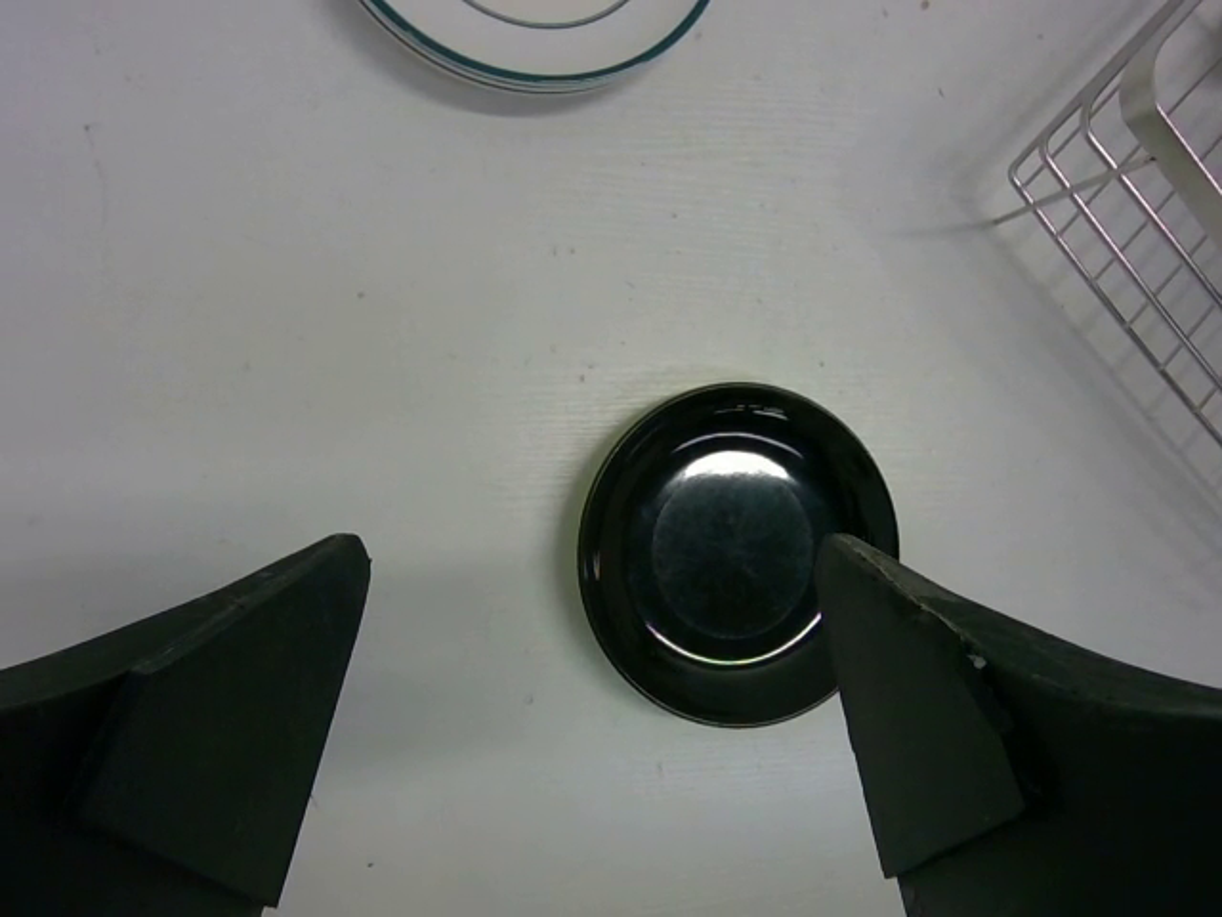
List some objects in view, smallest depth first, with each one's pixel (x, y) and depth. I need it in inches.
white plate: [422, 52]; 11.9 in
black bowl: [701, 533]; 12.9 in
metal wire dish rack: [1138, 375]; 15.5 in

